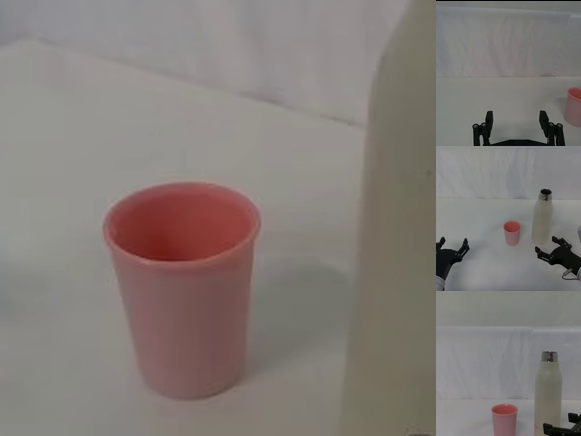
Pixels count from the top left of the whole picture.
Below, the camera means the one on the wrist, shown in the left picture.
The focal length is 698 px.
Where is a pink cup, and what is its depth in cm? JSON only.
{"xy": [184, 288], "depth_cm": 28.1}
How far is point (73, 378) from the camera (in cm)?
33.9
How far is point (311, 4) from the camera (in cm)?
55.3
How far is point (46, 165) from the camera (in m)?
0.538
